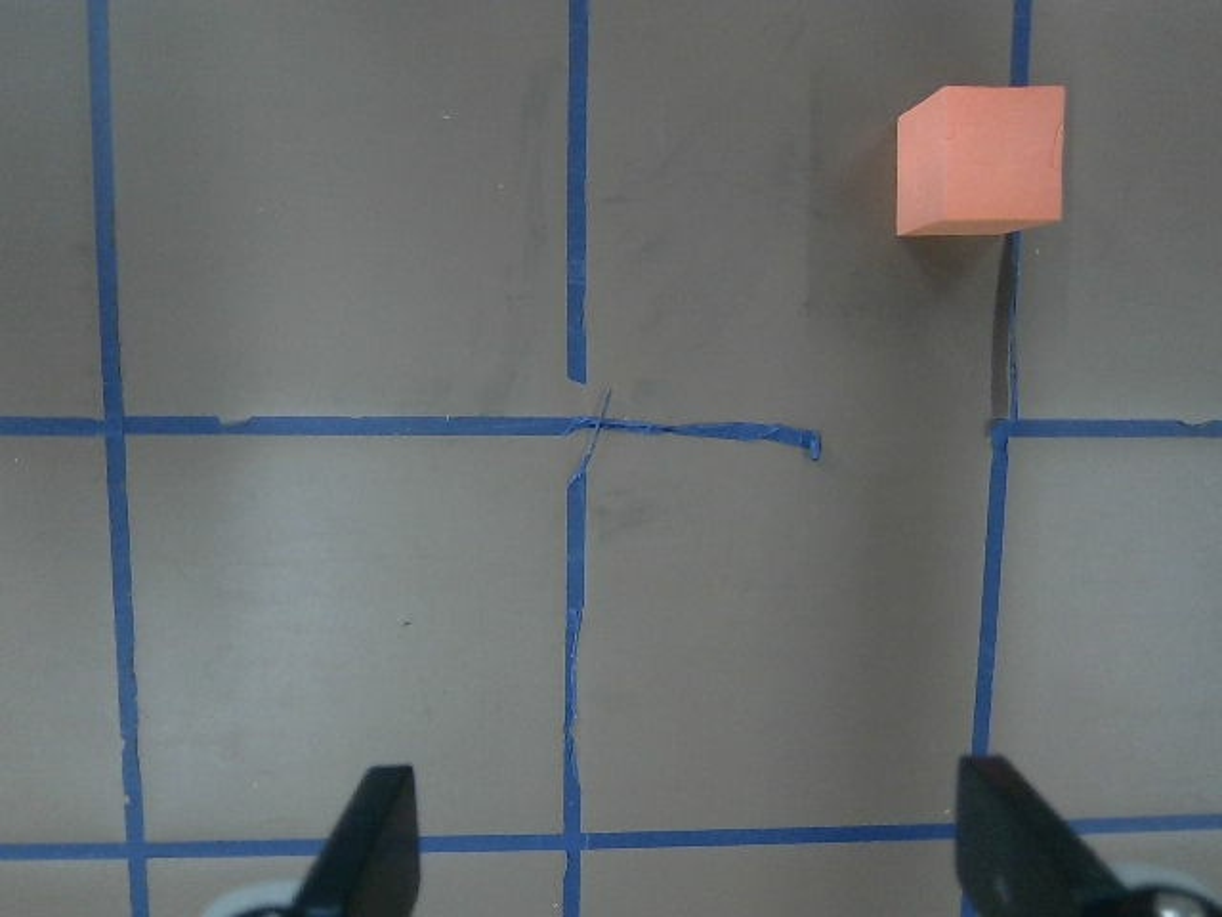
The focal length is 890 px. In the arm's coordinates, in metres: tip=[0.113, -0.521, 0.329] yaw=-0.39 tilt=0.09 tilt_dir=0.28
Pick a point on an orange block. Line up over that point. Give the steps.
Orange block: at (978, 170)
Spot straight below the gripper: (603, 537)
Offset right in the image ≈ 0.178 m
Offset up in the image ≈ 0.178 m
Image right, in the arm's axes = (cos(yaw), sin(yaw)) = (cos(-0.39), sin(-0.39)) = (0.925, -0.380)
Image up, in the arm's axes = (-sin(yaw), cos(yaw)) = (0.380, 0.925)
Move = offset right * image right + offset up * image up = 0.178 * (0.925, -0.380) + 0.178 * (0.380, 0.925) = (0.232, 0.097) m
New position = tip + move = (0.113, -0.521) + (0.232, 0.097) = (0.345, -0.424) m
Distance to move = sqrt(0.232^2 + 0.097^2) = 0.251 m
Already lined up (within 0.02 m)? 0.251 >= 0.02, so no
